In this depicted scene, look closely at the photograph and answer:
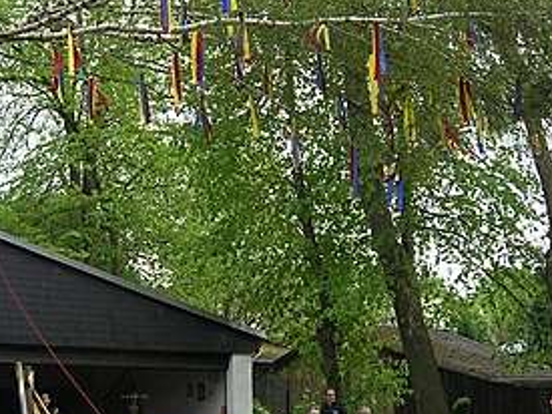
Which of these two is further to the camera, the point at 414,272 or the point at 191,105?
the point at 414,272

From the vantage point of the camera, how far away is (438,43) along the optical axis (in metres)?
12.7

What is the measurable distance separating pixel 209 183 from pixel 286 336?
426cm

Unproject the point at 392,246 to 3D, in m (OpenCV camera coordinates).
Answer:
(2.05, 0.69, 21.18)

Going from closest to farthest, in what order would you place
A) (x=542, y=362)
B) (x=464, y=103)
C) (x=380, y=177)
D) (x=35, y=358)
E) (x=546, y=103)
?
(x=464, y=103), (x=546, y=103), (x=380, y=177), (x=35, y=358), (x=542, y=362)

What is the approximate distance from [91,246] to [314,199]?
1039cm

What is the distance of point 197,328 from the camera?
25.4 meters

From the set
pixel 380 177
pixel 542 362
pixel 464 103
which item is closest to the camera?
pixel 464 103

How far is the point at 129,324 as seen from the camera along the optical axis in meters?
24.3

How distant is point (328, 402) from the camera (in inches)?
767

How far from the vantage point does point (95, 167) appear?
102 ft

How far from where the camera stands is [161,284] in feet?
118

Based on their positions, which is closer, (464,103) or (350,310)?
(464,103)

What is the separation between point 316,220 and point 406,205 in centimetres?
226

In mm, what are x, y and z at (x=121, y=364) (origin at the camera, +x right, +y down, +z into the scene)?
(-3189, 3251, 24405)

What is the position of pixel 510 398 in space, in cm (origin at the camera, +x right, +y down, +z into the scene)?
(553, 452, 2834)

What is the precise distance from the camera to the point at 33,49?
1169 inches

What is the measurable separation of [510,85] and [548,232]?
24.0 feet

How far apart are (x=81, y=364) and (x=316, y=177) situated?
6401 millimetres

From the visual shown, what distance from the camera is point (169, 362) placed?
990 inches

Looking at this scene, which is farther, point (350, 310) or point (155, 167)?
point (155, 167)

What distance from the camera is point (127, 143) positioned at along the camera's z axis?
30.4 m

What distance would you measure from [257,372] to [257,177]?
14.6m
